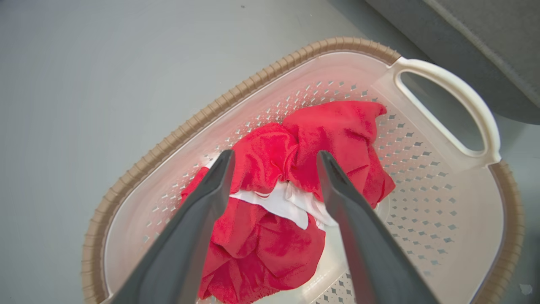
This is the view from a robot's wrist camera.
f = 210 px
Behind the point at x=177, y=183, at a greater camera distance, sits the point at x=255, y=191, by 3cm.
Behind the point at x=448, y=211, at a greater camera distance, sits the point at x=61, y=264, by 6cm.
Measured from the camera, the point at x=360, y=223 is 7cm away.
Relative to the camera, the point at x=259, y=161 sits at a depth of 19cm.
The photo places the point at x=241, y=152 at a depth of 19cm.
